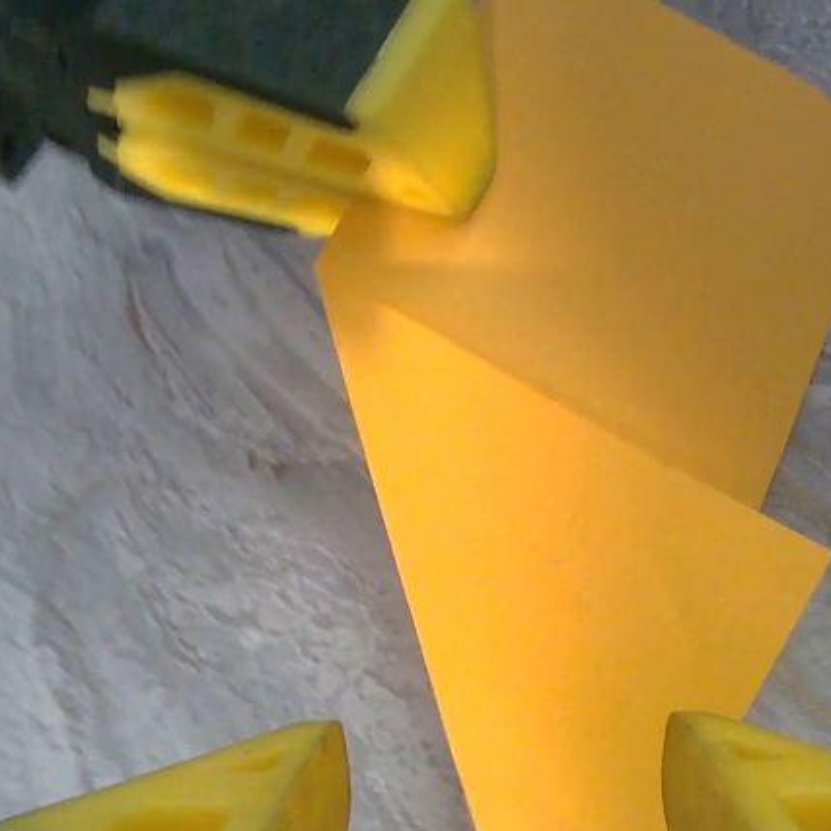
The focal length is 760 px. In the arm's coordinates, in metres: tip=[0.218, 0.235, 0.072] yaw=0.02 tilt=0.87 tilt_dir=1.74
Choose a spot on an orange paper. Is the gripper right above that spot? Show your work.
Orange paper: pixel (577, 364)
Where the gripper would land: (546, 766)
Gap right in the image ≈ 0.009 m
Gap up in the image ≈ 0.074 m
Image right, in the arm's axes = (cos(yaw), sin(yaw)) = (cos(0.02), sin(0.02)) = (1.000, 0.020)
Image up, in the arm's axes = (-sin(yaw), cos(yaw)) = (-0.020, 1.000)
Move = gap right × image right + gap up × image up = 0.009 × (1.000, 0.020) + 0.074 × (-0.020, 1.000) = (0.008, 0.074) m
Target = tip + move = (0.218, 0.235) + (0.008, 0.074) = (0.226, 0.309) m
Length of the move = √(0.008² + 0.074²) = 0.074 m
Lined up (within 0.02 m)? 0.074 ≥ 0.02, so no
